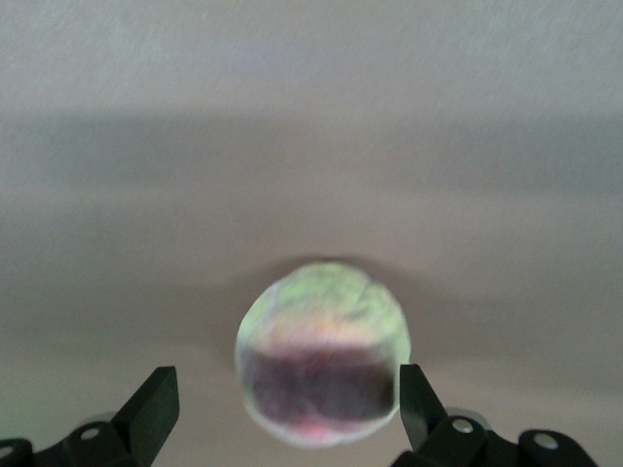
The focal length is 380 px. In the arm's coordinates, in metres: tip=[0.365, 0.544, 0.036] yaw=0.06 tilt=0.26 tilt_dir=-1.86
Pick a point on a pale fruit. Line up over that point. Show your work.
Pale fruit: pixel (322, 354)
Going straight down, the gripper lands at: (289, 372)
Error right in the picture ≈ 0.016 m
Error up in the picture ≈ 0.020 m
Picture right, in the arm's axes = (cos(yaw), sin(yaw)) = (cos(0.06), sin(0.06)) = (0.998, 0.060)
Picture up, in the arm's axes = (-sin(yaw), cos(yaw)) = (-0.060, 0.998)
Move = error right * picture right + error up * picture up = 0.016 * (0.998, 0.060) + 0.020 * (-0.060, 0.998) = (0.015, 0.021) m
Goal = tip + move = (0.365, 0.544) + (0.015, 0.021) = (0.380, 0.565) m
Distance to move = sqrt(0.015^2 + 0.021^2) = 0.026 m
Lined up to begin with (within 0.02 m)? 0.026 >= 0.02, so no
